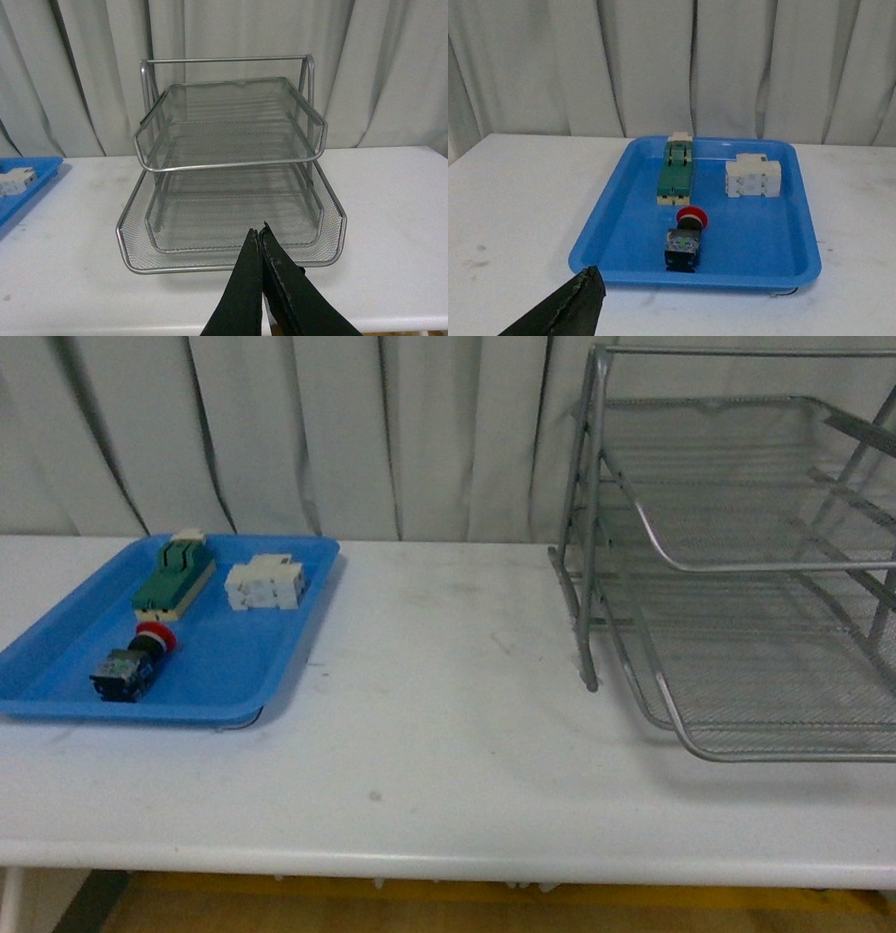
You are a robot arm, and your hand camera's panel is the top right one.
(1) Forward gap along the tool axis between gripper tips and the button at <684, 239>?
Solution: 0.297 m.
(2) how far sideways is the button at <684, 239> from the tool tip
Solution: Left by 0.059 m.
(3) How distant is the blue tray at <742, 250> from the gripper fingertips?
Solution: 0.407 m.
